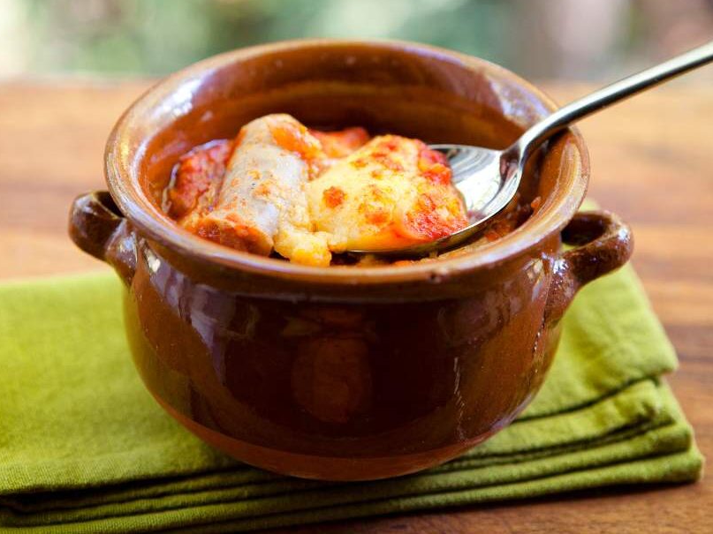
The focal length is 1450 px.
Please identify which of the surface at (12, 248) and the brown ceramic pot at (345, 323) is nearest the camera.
The brown ceramic pot at (345, 323), it seems.
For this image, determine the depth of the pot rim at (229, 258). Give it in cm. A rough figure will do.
Maybe 34 cm.
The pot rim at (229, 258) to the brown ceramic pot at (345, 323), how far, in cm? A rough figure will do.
3 cm
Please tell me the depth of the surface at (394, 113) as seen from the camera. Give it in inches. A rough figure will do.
That's 18 in.
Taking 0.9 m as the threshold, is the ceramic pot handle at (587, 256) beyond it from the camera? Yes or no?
no
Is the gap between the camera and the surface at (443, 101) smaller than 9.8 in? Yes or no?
no
